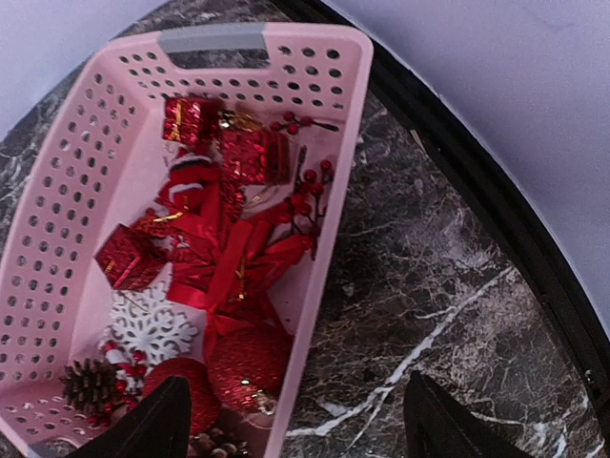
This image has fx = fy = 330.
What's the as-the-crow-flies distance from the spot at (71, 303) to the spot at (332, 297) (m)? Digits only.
0.208
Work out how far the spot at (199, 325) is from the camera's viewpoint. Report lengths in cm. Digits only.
20.8
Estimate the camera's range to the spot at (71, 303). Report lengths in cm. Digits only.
21.9
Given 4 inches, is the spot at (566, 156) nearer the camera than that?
no
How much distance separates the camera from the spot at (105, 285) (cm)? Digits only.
22.8
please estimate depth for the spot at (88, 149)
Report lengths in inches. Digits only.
8.4
